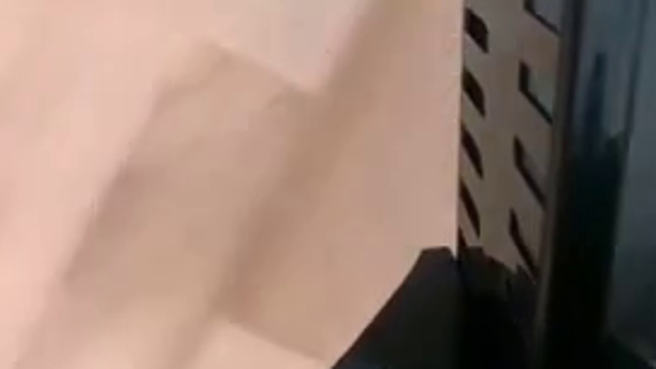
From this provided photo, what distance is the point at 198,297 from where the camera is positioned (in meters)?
0.262

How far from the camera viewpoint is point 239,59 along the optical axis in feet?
0.867

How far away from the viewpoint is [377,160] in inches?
10.52

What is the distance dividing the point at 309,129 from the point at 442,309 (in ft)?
0.606

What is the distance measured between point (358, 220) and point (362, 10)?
0.072 metres

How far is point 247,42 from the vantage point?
0.265 m

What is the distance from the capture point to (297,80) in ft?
0.872

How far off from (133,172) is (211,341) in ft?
0.198

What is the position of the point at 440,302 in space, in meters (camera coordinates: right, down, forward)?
(0.013, 0.013, 0.087)

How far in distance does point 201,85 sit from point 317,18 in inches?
1.78

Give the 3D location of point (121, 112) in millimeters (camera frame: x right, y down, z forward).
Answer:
(-66, -24, 261)

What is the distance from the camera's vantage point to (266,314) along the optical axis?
0.263 meters

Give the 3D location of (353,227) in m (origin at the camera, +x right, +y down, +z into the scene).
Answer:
(0.009, 0.014, 0.266)

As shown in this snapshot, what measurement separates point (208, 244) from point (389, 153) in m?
0.067

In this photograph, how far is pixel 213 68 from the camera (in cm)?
26.3

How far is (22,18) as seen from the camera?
0.258 m

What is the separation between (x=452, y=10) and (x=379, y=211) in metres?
0.075

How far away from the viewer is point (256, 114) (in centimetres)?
26.4
